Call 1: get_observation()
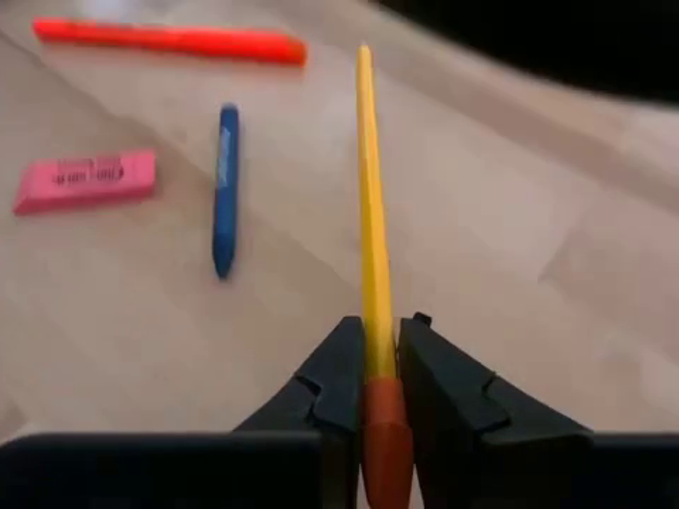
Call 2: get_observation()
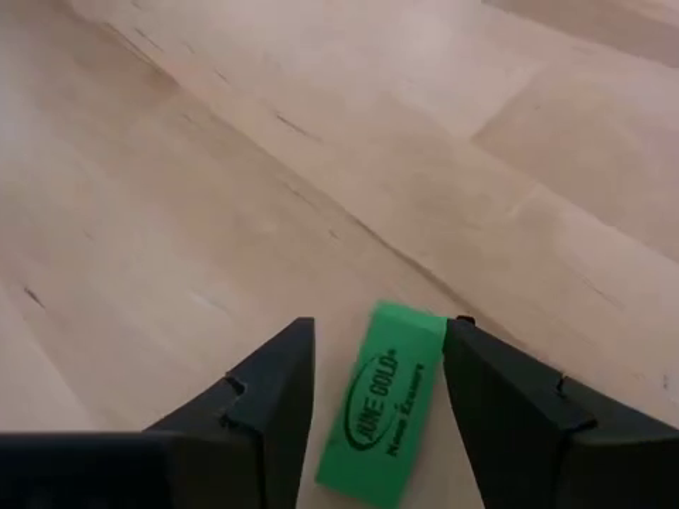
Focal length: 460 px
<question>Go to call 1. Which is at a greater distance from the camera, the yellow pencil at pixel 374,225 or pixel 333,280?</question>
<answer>pixel 333,280</answer>
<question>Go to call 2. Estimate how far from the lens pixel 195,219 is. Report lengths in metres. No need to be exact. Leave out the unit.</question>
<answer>0.15</answer>
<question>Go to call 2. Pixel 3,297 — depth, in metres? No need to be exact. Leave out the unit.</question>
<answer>0.14</answer>
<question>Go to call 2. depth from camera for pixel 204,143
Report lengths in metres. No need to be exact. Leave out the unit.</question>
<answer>0.17</answer>
